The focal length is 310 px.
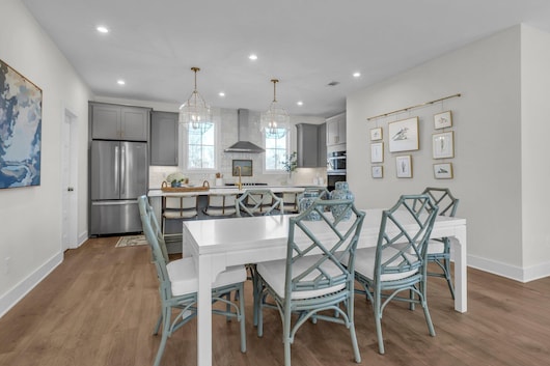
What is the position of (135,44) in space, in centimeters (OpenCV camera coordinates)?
(-165, -166, 367)

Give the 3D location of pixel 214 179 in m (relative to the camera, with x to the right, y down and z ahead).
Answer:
(-1.37, -0.09, 7.10)

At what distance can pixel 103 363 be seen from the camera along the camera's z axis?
77.2 inches

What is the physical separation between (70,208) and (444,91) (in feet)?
18.7

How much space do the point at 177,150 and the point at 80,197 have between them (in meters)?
2.05

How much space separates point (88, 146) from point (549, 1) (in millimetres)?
6619

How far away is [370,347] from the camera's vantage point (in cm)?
203

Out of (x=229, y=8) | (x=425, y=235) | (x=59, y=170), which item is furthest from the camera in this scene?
(x=59, y=170)

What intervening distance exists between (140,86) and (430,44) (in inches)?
184

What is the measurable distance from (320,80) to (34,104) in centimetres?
378

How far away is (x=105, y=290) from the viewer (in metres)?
3.16

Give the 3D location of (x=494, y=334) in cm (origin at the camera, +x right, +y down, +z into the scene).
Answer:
(157, 108, 214)

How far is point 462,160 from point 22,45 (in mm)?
4843

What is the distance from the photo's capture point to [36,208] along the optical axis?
133 inches

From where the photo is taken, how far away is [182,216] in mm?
4437

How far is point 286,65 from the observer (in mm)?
4340

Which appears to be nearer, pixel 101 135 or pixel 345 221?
pixel 345 221

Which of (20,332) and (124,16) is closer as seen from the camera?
(20,332)

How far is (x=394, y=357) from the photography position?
1918 mm

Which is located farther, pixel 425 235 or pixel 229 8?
pixel 229 8

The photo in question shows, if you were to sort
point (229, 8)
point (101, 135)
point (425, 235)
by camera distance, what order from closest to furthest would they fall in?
point (425, 235) → point (229, 8) → point (101, 135)

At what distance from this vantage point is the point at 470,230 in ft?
11.9

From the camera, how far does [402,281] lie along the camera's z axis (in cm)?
208
